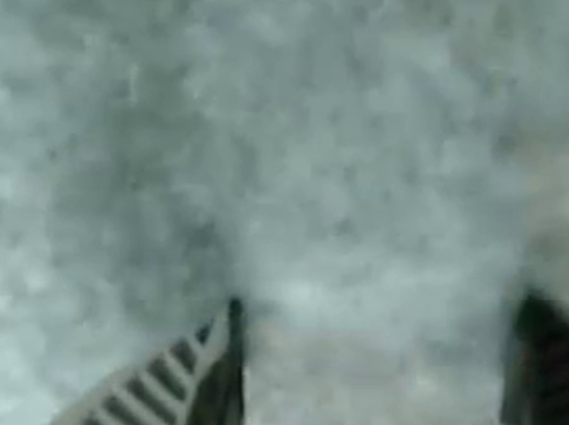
What's the distance from my viewpoint to pixel (x=344, y=396)? Answer in a sentence.
Answer: Its depth is about 11.8 centimetres.
i need the depth for pixel (x=349, y=319)
Answer in a sentence.
Answer: I'd say 11.3 centimetres.
Depth of pixel (x=188, y=351) from the viewer? Answer in a sentence.
Answer: It's 10.9 centimetres away.
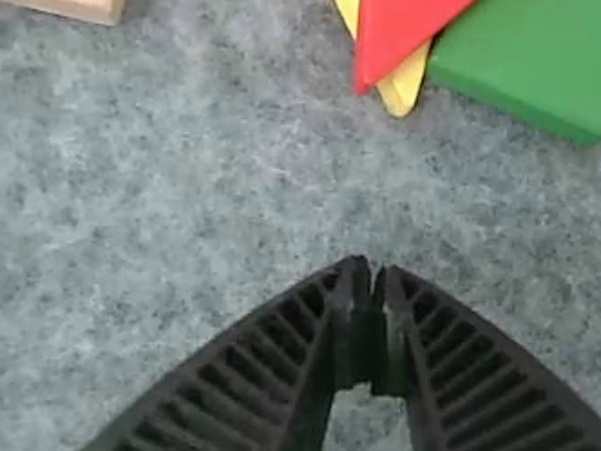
What's the distance from my viewpoint to the green square @ (x=547, y=40)? Answer in a sentence.
Answer: Its depth is about 14.8 centimetres.
i need the depth for pixel (x=205, y=317)
Answer in a sentence.
Answer: I'd say 14.8 centimetres.
Depth of pixel (x=250, y=102) from the viewer? Answer in a sentence.
Answer: It's 15.2 centimetres away.
